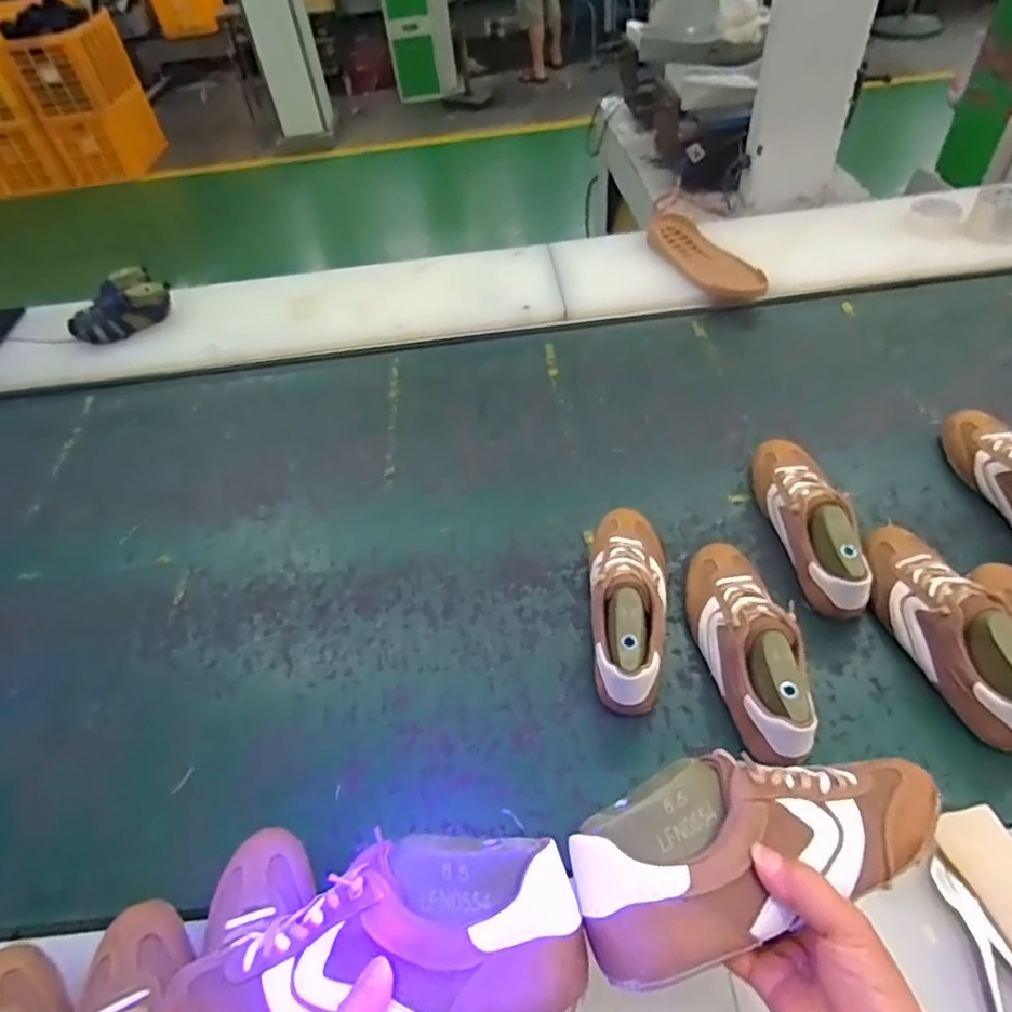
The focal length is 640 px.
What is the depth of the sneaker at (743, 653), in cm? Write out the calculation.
Edges: (706, 546), (806, 758)
Real span across the view ≈ 24.8 cm
Apparent span = √((806 - 706)² + (758 - 546)²) = 234 px
Depth = focal length × real span / apparent span = 640 × 24.8 / 234 = 67.8 cm
